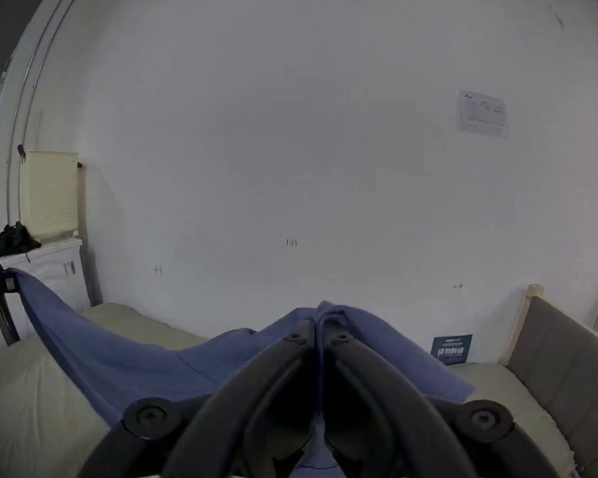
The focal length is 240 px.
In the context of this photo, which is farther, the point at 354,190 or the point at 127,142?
the point at 127,142

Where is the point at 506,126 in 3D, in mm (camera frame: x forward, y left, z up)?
(578, -772, 413)

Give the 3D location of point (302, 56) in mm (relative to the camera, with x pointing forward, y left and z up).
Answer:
(704, 2, 678)

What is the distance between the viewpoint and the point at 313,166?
76.8cm

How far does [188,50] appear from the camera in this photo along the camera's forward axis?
794 millimetres

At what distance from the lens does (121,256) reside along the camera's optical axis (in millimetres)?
1056

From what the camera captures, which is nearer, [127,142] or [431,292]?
[431,292]

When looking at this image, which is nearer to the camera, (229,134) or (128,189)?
(229,134)

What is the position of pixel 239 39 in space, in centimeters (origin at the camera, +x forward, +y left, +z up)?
(73.9, 28.1, 83.2)

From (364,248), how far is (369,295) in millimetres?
174

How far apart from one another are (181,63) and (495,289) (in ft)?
5.495

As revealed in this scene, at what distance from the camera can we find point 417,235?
0.729m

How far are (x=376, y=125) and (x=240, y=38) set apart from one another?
699 millimetres

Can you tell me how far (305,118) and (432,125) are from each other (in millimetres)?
448

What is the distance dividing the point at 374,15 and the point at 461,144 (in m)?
0.624

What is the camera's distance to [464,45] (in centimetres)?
54.9

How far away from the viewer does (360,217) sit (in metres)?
0.763

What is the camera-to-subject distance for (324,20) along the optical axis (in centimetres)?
65.5

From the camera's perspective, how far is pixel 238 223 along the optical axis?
860 mm

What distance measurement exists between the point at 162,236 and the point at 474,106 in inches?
54.29

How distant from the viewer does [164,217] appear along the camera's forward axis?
36.93 inches
